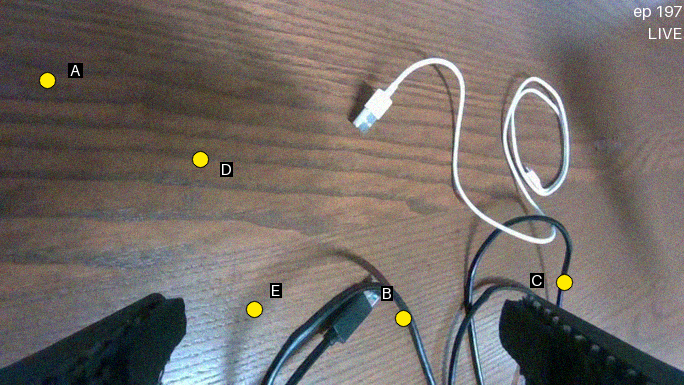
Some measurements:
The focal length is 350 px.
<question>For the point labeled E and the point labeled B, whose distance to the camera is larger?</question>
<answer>The point labeled B.</answer>
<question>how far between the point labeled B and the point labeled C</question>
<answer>Around 20.5 cm.</answer>
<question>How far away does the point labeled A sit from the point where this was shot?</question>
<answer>Around 13.2 cm.</answer>
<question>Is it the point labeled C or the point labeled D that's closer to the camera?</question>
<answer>The point labeled D.</answer>
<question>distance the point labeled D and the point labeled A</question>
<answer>Around 6.2 cm.</answer>
